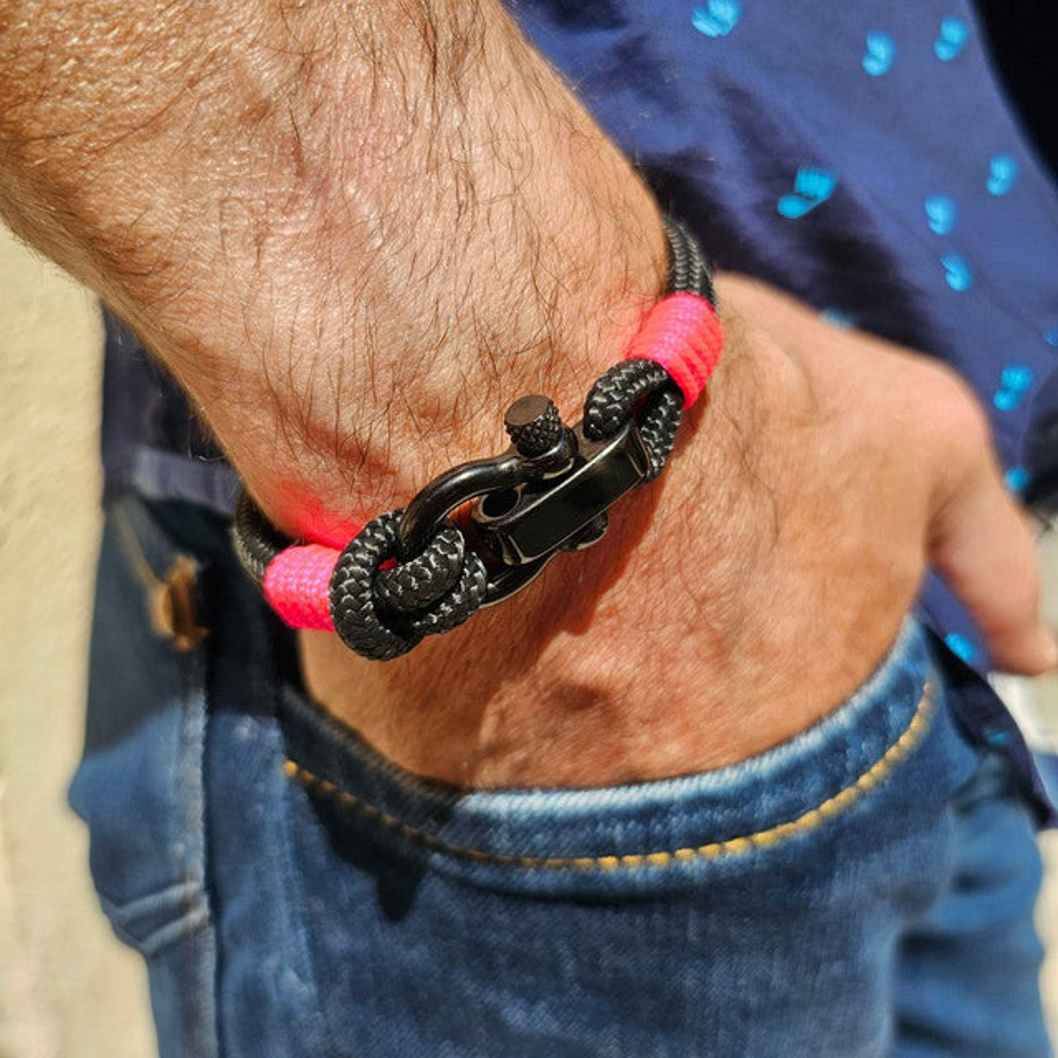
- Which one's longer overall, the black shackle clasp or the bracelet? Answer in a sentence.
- The bracelet is physically larger.
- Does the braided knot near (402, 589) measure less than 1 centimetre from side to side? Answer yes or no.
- no
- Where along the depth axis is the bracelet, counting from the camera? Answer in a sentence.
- It's roughly 20.7 centimetres from the lens.
